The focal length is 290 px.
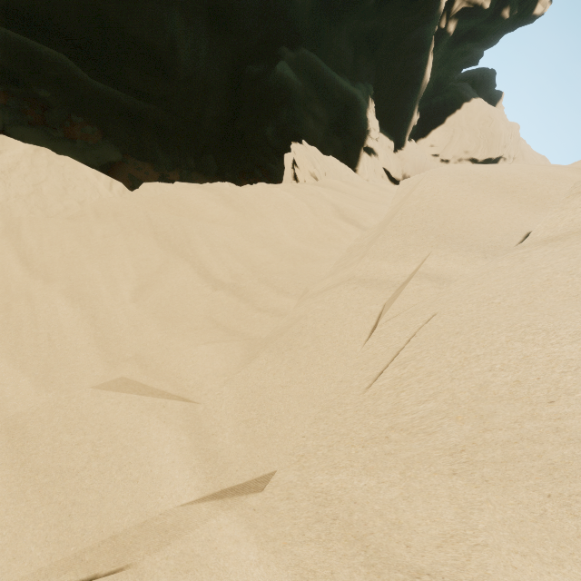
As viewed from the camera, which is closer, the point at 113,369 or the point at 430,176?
the point at 113,369

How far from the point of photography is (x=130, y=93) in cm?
1869

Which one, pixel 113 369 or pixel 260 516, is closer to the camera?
pixel 260 516

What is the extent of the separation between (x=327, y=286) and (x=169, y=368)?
201cm

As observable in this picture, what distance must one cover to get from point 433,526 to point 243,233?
5575 millimetres

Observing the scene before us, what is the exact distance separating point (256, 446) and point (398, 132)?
4940 centimetres

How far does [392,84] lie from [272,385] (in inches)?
1815

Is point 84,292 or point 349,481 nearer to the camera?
point 349,481

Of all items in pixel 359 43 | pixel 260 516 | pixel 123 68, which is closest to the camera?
pixel 260 516

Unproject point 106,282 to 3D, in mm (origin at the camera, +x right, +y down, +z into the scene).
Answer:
(-3167, -133, 5004)

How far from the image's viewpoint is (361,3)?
87.4 ft

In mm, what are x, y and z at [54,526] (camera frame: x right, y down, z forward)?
(-1470, 1470, 1806)

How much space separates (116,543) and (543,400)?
2.40 m

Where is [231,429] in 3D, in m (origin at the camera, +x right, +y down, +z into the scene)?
(-0.48, 1.13, 2.36)

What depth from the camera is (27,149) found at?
10023 millimetres

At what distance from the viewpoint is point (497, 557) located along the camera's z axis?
100cm

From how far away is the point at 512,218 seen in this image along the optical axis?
2996 mm

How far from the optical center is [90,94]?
20.5 metres

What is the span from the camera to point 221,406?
8.21 ft

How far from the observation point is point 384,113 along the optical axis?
39719mm

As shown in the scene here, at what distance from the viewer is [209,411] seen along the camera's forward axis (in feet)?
8.19

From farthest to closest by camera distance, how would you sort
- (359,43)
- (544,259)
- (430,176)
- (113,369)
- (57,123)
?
1. (359,43)
2. (57,123)
3. (430,176)
4. (113,369)
5. (544,259)

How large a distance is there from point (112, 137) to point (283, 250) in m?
23.3
